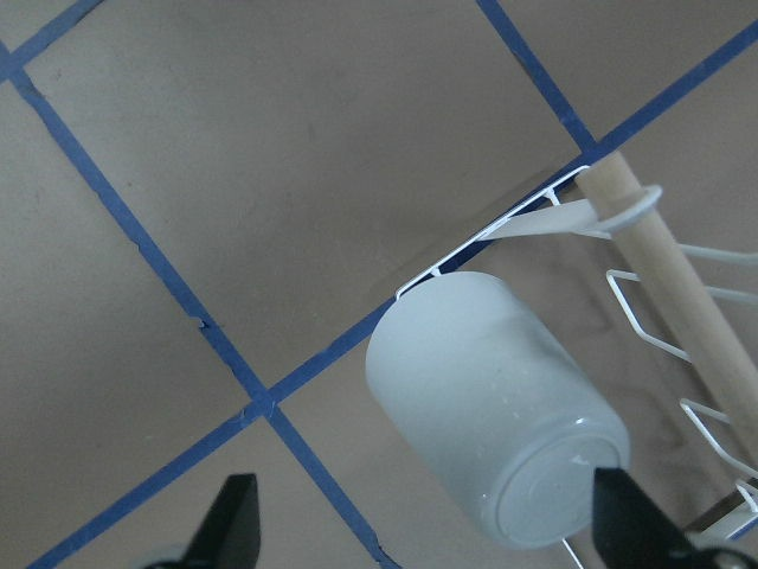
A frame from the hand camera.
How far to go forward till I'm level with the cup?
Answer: 1.5 centimeters
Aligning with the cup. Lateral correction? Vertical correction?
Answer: 2.2 centimeters to the right; 2.1 centimeters up
